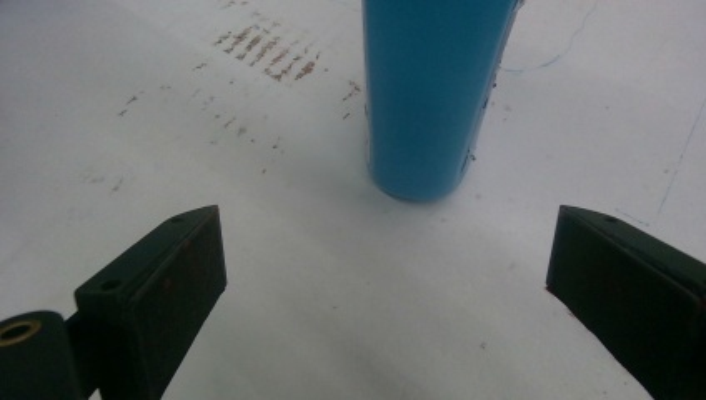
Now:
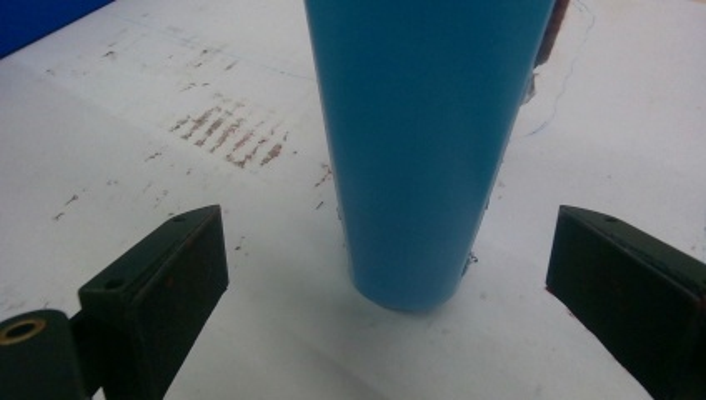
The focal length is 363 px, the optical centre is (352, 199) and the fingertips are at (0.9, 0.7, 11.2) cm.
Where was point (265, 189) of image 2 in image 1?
[299, 99]
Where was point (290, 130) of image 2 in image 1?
[322, 50]
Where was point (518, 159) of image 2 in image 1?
[528, 87]
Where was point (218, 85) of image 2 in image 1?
[257, 4]
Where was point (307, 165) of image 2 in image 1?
[336, 82]
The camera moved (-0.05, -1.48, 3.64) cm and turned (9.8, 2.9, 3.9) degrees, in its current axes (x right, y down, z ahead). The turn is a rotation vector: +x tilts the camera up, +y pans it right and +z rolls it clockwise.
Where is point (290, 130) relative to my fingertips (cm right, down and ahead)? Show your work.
Match in image 1: (322, 50)
Lens distortion: small
Without the rotation = (322, 50) rotated by (-9.8, -2.9, -3.9) degrees = (298, 121)
Shift in y = 121 − 130 = -9 px, too small to triangulate
Depth ≈ 24.2 cm
Right of the camera = (x − centre x) × depth / focal length = (290 − 352) × 24.2 / 363 = -4.1 cm
Down from the camera = (y − centre y) × depth / focal length = (130 − 199) × 24.2 / 363 = -4.6 cm
Offset = (right, down, depth) − fingertips = (-4.1, -4.6, 24.2) − (0.9, 0.7, 11.2) = (-5.0, -5.3, 13.0) cm
Between the fingers? no
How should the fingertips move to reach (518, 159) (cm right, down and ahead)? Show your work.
Match in image 1: (528, 87)
Lens distortion: small
Without the rotation = (528, 87) rotated by (-9.8, -2.9, -3.9) degrees = (494, 144)
Shift in x = 494 − 518 = -24 px
Pixels from centre = 494 − 352 = 142 px
Depth = (focal length × move right − pixels from centre × move ahead) / shift = (363 × (-0.05) − 142 × 3.64) / (-24) = (-18.15 − 516.88) / (-24) = -535.03 / (-24) = 22.3 cm
Right of the camera = (x − centre x) × depth / focal length = (518 − 352) × 22.3 / 363 = 10.2 cm
Down from the camera = (y − centre y) × depth / focal length = (159 − 199) × 22.3 / 363 = -2.5 cm
Offset = (right, down, depth) − fingertips = (10.2, -2.5, 22.3) − (0.9, 0.7, 11.2) = (9.3, -3.2, 11.1) cm
Between the fingers? no
